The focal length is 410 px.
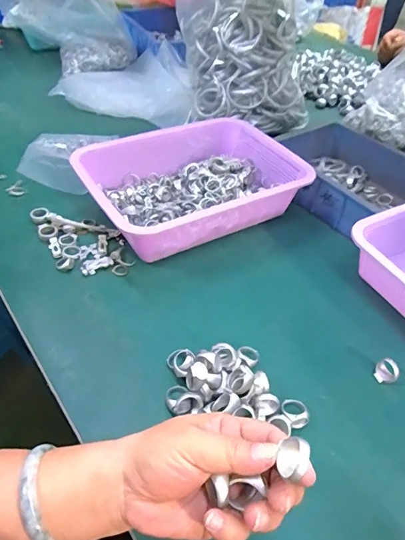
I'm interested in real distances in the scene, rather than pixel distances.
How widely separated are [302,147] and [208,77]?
21.0 centimetres

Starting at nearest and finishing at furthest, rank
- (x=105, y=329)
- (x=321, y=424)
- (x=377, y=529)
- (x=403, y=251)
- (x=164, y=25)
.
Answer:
1. (x=377, y=529)
2. (x=321, y=424)
3. (x=105, y=329)
4. (x=403, y=251)
5. (x=164, y=25)

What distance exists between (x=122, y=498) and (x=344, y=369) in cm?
28.1

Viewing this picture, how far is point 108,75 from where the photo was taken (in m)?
0.99

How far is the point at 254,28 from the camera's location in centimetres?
68.6

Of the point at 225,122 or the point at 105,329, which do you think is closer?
the point at 105,329

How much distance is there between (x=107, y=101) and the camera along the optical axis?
33.17 inches

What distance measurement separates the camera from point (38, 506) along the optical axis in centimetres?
25.0

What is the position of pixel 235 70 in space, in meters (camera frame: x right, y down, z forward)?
(0.057, -0.348, 0.709)

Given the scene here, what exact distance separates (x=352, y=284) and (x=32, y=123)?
2.305 feet

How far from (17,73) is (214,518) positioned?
108.4 cm

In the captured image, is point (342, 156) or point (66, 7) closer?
point (342, 156)

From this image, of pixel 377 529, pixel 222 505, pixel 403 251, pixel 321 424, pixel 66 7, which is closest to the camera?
pixel 222 505

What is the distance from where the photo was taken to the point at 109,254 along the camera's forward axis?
1.785ft

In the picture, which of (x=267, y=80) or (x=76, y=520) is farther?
(x=267, y=80)

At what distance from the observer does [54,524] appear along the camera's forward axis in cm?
25.0

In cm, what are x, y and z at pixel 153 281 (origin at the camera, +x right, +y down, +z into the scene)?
(-6.2, 1.4, 51.7)

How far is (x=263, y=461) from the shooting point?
234 mm

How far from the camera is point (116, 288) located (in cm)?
50.3

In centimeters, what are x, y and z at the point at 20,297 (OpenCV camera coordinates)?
(-22.0, 3.3, 49.3)

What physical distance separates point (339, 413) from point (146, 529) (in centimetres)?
23.4

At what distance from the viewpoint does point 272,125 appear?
76.7 centimetres

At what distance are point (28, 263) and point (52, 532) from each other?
0.36 m
